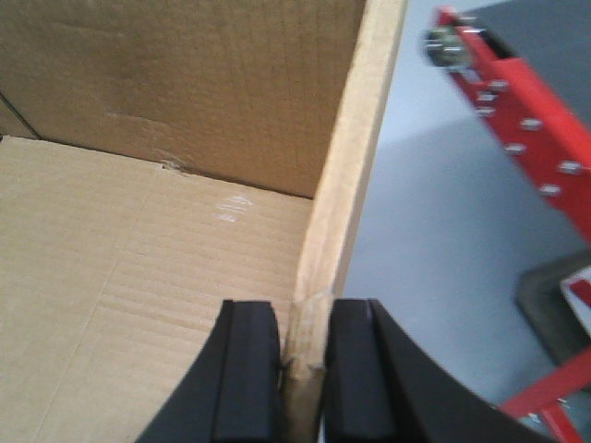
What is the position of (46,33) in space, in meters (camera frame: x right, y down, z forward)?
(-0.137, -0.096, 0.255)

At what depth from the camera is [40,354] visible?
0.967ft

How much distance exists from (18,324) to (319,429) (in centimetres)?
28.0

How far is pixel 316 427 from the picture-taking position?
0.321ft

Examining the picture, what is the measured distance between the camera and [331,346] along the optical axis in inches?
3.76

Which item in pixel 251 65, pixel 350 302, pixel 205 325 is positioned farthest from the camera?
pixel 205 325

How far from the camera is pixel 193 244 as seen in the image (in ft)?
1.055

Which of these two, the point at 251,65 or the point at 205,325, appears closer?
the point at 251,65

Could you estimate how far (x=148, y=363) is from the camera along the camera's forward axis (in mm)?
284

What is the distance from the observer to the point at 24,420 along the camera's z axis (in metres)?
0.280

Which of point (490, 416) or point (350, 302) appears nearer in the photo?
point (490, 416)

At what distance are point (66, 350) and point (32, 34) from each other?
192 millimetres

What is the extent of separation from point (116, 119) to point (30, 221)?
103mm

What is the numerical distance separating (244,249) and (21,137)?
216mm

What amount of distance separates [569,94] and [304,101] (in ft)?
1.504

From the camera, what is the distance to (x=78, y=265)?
12.57 inches

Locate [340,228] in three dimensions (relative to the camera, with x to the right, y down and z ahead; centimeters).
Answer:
(1.1, 0.5, 10.8)

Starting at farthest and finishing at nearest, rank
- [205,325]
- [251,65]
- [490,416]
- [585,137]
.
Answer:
1. [585,137]
2. [205,325]
3. [251,65]
4. [490,416]

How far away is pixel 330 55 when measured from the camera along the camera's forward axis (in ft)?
0.703

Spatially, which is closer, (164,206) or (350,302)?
(350,302)

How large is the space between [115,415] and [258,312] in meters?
0.228

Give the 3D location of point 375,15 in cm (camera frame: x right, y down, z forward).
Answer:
(2.6, -6.0, 14.3)

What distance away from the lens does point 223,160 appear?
12.65 inches
